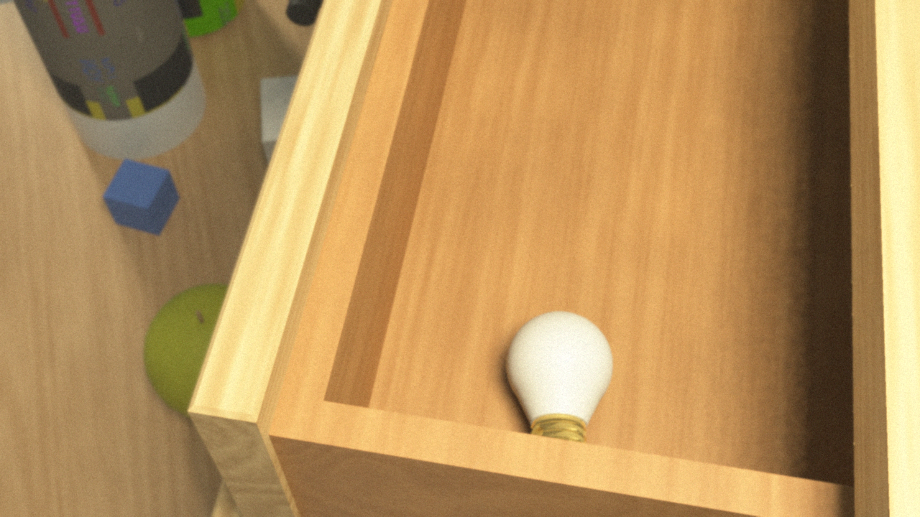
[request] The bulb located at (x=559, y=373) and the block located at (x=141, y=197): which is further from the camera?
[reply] block
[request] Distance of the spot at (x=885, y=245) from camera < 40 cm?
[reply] Yes.
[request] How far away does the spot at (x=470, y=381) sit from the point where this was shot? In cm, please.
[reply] 25.3
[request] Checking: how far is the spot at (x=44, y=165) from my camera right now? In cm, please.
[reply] 71.2
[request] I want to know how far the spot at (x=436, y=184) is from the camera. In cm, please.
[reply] 28.2
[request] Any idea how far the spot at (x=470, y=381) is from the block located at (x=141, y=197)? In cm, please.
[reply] 45.7
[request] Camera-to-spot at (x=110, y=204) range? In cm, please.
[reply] 66.7
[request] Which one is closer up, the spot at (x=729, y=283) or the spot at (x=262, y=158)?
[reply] spot at (x=729, y=283)
